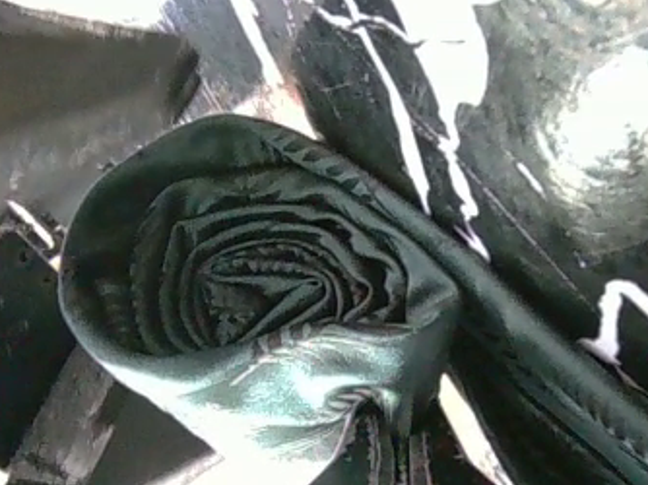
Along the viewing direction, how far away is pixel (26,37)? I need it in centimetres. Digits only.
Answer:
11.4
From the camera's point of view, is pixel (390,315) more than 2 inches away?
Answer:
yep
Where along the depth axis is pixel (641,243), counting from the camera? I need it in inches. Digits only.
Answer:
2.7
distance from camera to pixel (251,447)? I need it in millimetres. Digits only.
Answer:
140
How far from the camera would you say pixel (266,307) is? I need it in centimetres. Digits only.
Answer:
13.8
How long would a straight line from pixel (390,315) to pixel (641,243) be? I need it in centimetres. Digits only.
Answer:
5.3
